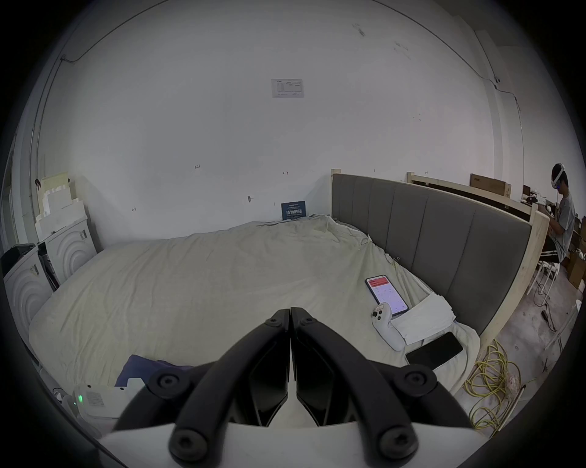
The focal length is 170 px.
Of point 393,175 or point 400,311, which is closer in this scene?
point 400,311

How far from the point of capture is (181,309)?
1.452 feet

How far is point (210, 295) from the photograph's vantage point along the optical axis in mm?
512

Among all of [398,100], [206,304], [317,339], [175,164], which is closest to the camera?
[317,339]

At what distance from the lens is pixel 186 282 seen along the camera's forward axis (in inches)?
22.57

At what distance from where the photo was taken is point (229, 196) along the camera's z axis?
1136mm

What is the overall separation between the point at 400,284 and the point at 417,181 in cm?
129.8

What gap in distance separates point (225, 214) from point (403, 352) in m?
1.226

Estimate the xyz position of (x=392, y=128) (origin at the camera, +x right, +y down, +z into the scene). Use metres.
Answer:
(0.861, -0.917, 1.156)

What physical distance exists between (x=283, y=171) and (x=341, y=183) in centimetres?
41.9

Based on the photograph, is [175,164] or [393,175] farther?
[393,175]

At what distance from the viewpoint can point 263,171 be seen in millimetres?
1123

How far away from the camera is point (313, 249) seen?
73.6 centimetres

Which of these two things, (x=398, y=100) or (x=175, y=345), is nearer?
(x=175, y=345)

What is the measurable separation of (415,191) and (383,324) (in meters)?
0.410

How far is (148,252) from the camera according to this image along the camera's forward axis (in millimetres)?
842

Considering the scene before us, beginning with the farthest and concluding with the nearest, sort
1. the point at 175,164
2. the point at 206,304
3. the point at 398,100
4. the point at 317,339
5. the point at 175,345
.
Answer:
the point at 398,100 > the point at 175,164 > the point at 206,304 > the point at 175,345 > the point at 317,339

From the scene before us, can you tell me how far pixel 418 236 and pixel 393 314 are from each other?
0.251 m

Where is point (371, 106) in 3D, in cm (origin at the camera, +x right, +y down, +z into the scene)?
(63.4, -103.7, 106.1)

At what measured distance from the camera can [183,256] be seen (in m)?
0.771

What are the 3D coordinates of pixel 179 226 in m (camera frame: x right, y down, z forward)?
(-0.861, -0.058, 1.125)

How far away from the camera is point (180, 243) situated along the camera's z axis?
93.7 cm

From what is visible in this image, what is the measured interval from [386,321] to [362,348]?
0.281 ft
